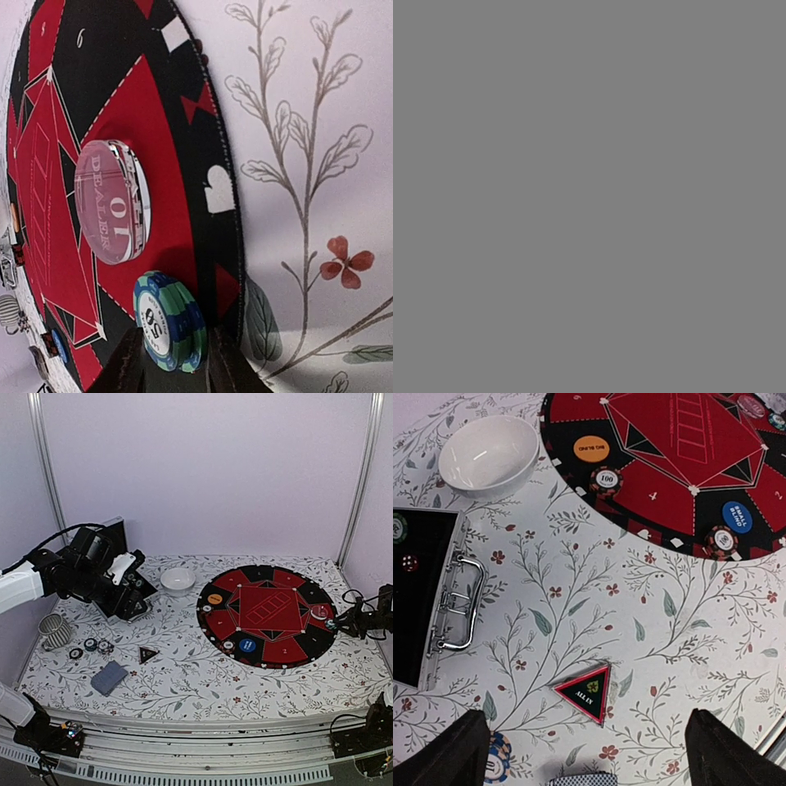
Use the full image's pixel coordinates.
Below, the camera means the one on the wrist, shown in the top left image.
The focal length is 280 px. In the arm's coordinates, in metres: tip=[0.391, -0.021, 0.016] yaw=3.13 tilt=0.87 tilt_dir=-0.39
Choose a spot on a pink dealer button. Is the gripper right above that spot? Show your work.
Pink dealer button: at (110, 201)
Going straight down, the gripper lands at: (176, 337)
Offset right in the image ~ -0.048 m
Offset up in the image ~ 0.045 m
Image right, in the arm's axes = (cos(yaw), sin(yaw)) = (cos(3.13), sin(3.13)) = (-1.000, 0.012)
Image up, in the arm's axes = (-sin(yaw), cos(yaw)) = (-0.012, -1.000)
Move = offset right * image right + offset up * image up = -0.048 * (-1.000, 0.012) + 0.045 * (-0.012, -1.000) = (0.047, -0.046) m
Target = tip + move = (0.391, -0.021) + (0.047, -0.046) = (0.438, -0.067) m
Length of the move = sqrt(0.047**2 + (-0.046)**2) = 0.066 m
Lined up (within 0.02 m)? 0.066 >= 0.02, so no
